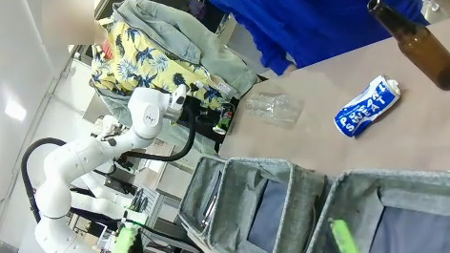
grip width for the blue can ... 5.1 cm.
